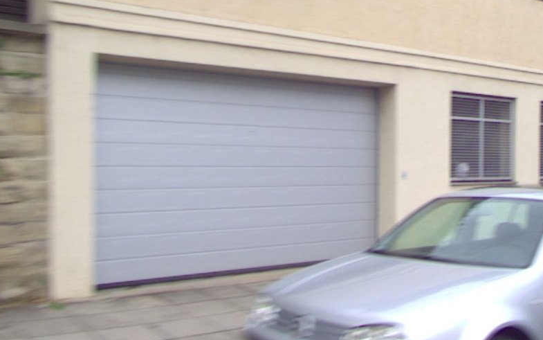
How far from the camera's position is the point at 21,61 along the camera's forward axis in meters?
7.02

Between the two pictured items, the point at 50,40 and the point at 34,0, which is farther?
the point at 34,0

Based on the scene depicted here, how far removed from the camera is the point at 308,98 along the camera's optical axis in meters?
9.30

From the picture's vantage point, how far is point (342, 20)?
9.04 m

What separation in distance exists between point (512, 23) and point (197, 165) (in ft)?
19.9

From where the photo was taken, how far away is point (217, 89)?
336 inches

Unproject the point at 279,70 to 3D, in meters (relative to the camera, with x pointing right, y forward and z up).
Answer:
(0.12, 8.52, 1.17)

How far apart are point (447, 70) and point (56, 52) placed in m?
5.74

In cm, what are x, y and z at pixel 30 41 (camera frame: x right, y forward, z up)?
(-236, 707, 123)

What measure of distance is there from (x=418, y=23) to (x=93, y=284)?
5.72 metres

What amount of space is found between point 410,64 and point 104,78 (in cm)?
439

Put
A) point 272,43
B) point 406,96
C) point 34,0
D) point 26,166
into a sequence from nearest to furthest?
point 26,166 < point 34,0 < point 272,43 < point 406,96

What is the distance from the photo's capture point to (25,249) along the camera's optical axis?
6922 millimetres

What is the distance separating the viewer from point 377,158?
395 inches

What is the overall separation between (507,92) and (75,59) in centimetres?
709

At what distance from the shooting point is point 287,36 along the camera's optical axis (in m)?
8.58

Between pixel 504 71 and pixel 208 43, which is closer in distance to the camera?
pixel 208 43

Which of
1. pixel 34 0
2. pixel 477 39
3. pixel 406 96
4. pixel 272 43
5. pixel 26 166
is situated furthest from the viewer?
pixel 477 39

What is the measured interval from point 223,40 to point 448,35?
391 centimetres

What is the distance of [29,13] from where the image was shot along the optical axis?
24.6 feet

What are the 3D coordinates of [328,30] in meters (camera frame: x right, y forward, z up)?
(0.75, 8.92, 1.75)

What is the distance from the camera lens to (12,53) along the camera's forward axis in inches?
274

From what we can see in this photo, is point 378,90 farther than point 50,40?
Yes
